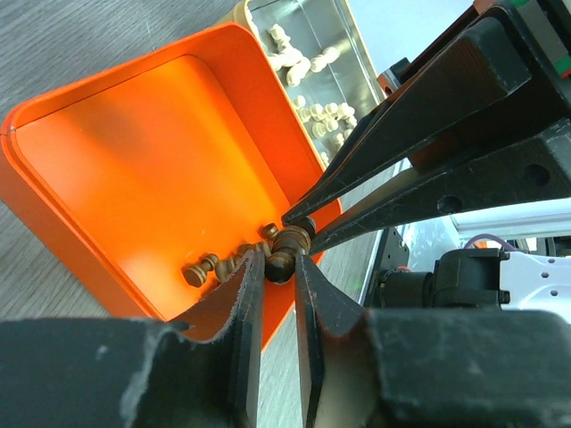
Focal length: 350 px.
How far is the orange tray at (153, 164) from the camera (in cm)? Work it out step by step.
Actual size ≈ 19.3 cm
Edges: (43, 240), (290, 107)
Size in pixels = √((290 - 43)² + (240 - 107)²) = 281 px
Distance = focal length × actual size / size in pixels = 350 × 19.3 / 281 = 24.0 cm
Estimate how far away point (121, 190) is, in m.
0.225
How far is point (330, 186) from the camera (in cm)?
16.0
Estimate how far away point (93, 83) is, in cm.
17.7
